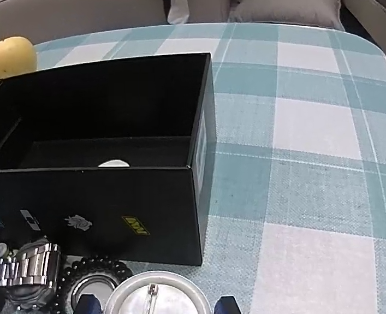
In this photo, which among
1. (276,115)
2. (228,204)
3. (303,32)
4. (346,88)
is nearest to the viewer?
(228,204)

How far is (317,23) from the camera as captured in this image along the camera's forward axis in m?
1.22

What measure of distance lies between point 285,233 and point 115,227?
10.0cm

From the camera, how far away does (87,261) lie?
178 millimetres

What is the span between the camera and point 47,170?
0.469 ft

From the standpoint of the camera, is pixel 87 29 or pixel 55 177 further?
pixel 87 29

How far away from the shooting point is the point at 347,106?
0.958 ft

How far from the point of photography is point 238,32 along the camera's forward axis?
443 millimetres

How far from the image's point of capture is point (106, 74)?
23.6 cm

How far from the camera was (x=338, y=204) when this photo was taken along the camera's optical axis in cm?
20.6

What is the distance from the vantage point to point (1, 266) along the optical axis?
0.17 metres

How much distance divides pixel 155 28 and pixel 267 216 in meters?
0.38

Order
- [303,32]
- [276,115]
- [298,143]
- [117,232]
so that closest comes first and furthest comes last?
1. [117,232]
2. [298,143]
3. [276,115]
4. [303,32]

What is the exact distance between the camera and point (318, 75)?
34.0 centimetres

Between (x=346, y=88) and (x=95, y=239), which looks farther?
(x=346, y=88)

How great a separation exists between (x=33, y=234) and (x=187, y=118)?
0.14m

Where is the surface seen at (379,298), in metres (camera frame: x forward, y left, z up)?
(0.153, -0.105, -0.072)

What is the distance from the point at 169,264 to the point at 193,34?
1.169 ft

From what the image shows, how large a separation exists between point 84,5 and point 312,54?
122.2cm

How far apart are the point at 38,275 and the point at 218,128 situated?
17.9cm

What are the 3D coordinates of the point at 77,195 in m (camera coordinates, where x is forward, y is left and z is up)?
(0.151, 0.054, -0.017)

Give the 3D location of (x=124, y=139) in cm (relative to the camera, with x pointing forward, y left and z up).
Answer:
(27.1, 5.5, 1.5)

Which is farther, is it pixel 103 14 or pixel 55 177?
pixel 103 14
